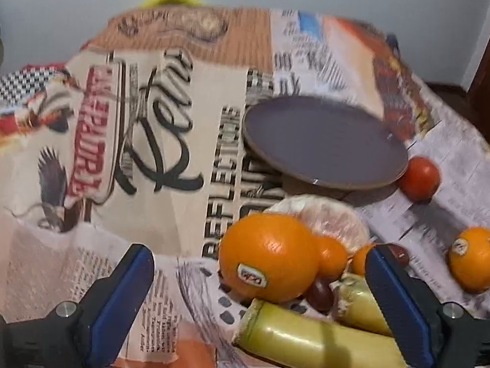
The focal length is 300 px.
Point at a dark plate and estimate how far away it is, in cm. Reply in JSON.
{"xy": [320, 141], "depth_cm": 34.7}
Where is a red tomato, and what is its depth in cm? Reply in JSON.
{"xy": [420, 181], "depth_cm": 28.3}
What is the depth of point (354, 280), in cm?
18.6
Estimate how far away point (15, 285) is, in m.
0.18
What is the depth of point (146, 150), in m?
0.29
